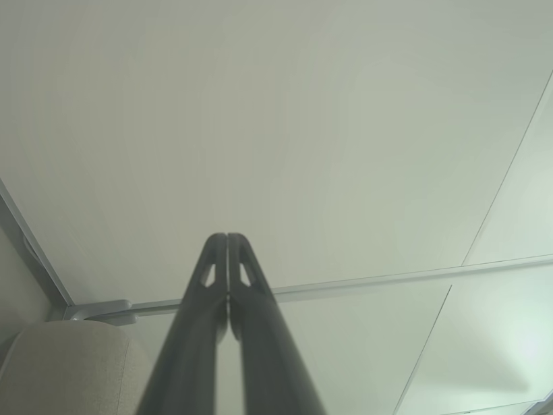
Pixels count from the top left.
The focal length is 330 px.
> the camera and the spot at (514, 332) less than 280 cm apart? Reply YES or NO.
YES.
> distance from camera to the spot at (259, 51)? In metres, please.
0.541 m.
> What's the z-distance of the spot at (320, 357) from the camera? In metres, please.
1.104 m.
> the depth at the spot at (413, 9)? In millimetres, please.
524 mm.
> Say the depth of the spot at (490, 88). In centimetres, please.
62.2 cm.
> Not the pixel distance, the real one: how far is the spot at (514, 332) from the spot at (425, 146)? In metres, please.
0.829 m.
